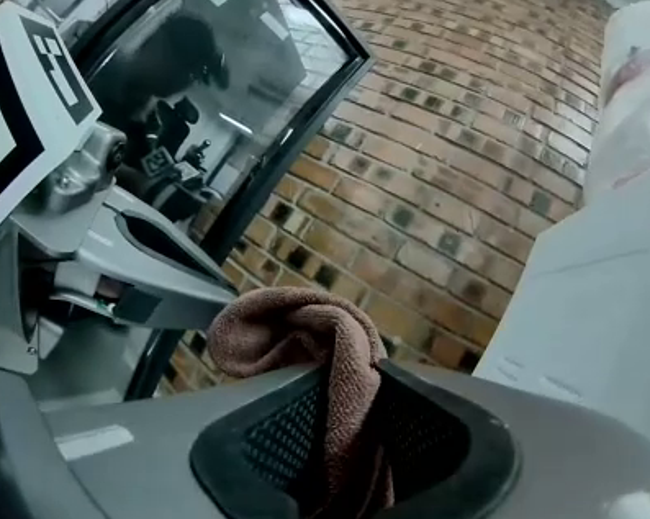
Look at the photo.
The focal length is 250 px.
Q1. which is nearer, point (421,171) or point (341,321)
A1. point (341,321)

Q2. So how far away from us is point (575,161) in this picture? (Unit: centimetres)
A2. 37

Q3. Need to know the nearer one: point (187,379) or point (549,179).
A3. point (549,179)

